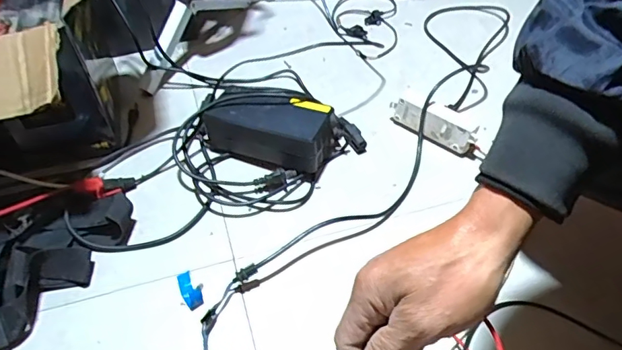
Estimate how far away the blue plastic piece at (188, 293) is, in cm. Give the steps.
Endpoints: (181, 273), (198, 307)
Actual span ≈ 4.3 cm
Span in pixels = √((198 - 181)² + (307 - 273)²) = 38 px
Focal length ≈ 490 px
Distance = focal length × actual span / span in pixels = 490 × 4.3 / 38 = 55.4 cm
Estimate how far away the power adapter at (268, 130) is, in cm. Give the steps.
Endpoints: (202, 120), (335, 142)
Actual span ≈ 18.6 cm
Span in pixels = √((335 - 202)² + (142 - 120)²) = 135 px
Distance = focal length × actual span / span in pixels = 490 × 18.6 / 135 = 67.5 cm
